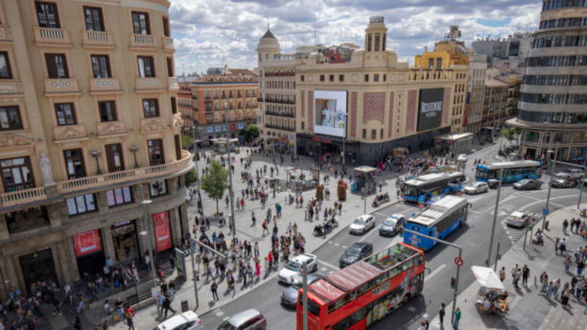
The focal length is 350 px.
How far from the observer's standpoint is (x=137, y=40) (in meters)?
26.7

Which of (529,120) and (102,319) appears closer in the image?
(102,319)

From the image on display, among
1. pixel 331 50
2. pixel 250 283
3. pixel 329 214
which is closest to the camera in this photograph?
pixel 250 283

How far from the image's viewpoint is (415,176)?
52656 millimetres

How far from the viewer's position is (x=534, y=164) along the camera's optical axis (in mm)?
49562

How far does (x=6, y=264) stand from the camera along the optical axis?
2345cm

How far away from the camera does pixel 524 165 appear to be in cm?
4925

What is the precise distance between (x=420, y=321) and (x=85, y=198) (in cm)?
2491

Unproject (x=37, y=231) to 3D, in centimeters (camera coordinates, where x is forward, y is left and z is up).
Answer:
(2391, 1735, -453)

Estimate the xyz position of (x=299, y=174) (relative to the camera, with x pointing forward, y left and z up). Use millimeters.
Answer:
(56094, -1012, -1453)

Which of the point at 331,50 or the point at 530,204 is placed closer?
the point at 530,204

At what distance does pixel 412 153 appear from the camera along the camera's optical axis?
228 ft

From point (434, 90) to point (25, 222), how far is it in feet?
224

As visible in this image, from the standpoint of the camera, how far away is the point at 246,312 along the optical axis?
20.8 m

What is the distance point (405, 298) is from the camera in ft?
76.0

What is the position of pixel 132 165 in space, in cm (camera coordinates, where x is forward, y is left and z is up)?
(2797, 1277, -8)

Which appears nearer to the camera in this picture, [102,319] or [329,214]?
[102,319]

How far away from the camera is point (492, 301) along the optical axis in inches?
882

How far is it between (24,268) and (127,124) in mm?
12232

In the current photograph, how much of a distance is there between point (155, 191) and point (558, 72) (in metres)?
63.0

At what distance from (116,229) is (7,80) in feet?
41.5

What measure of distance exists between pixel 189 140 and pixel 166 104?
94.9 ft

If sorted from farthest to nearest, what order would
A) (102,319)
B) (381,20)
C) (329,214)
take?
(381,20), (329,214), (102,319)
